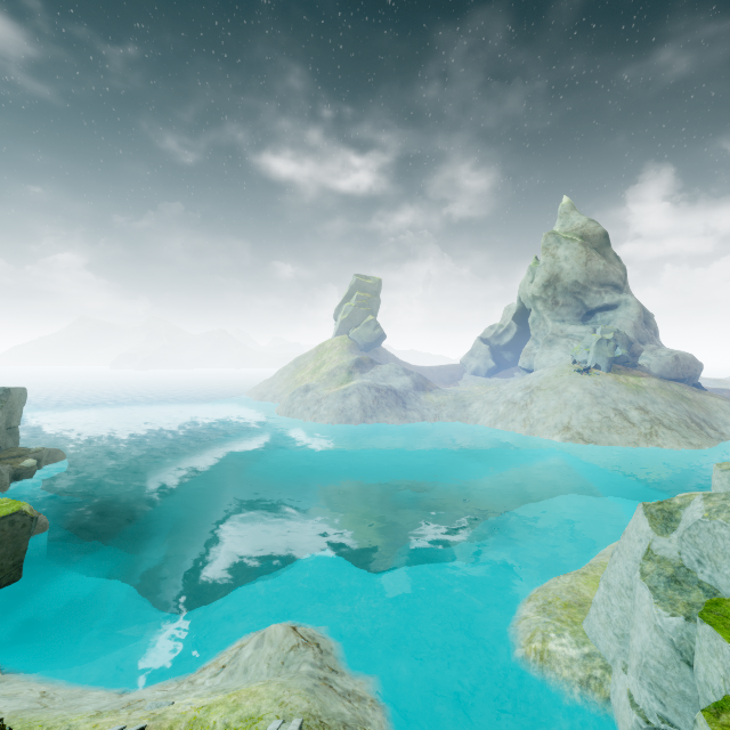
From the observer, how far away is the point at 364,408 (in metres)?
44.5

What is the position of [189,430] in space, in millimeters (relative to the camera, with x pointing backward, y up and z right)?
(-63406, -11393, -30415)

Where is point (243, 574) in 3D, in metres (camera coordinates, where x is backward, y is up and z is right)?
(-22.84, -13.10, -7.60)

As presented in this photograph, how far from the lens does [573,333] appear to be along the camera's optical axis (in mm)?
48656

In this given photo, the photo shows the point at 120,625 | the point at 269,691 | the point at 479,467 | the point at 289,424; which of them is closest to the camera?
the point at 269,691

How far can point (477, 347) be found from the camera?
238ft

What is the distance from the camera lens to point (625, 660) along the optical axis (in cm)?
812

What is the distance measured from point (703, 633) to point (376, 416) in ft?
125

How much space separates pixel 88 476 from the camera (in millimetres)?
48406

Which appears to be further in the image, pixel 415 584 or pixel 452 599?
pixel 415 584

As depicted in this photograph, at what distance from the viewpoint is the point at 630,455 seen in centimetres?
3173

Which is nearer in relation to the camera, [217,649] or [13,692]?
[13,692]

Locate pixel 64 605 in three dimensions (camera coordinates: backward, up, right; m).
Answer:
(-12.85, -8.45, -10.58)

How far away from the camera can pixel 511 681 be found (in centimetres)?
898

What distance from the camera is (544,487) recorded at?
30812mm

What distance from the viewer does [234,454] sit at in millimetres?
44562

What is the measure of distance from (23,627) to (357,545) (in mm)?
21021

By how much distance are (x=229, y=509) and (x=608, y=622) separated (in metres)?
32.6

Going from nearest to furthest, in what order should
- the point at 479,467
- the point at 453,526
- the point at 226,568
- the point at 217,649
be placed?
the point at 217,649, the point at 226,568, the point at 453,526, the point at 479,467

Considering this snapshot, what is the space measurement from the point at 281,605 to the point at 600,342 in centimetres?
4408

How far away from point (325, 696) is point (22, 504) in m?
11.2

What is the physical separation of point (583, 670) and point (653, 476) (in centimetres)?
2817

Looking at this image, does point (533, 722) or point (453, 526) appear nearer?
point (533, 722)
